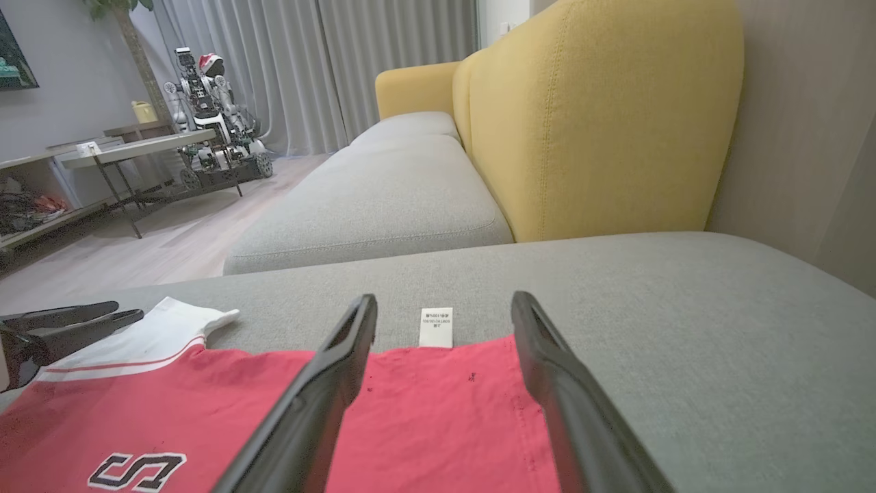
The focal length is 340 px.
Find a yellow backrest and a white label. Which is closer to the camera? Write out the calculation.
Yellow backrest: pixel (595, 123), depth ≈ 47.9 cm
White label: pixel (436, 326), depth ≈ 28.4 cm
Comparison: 28.4 < 47.9
Closer to the camera: white label
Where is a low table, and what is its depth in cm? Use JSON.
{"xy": [137, 146], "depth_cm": 175.0}
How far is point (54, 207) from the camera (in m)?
1.89
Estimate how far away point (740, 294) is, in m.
0.30
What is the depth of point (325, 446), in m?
0.07
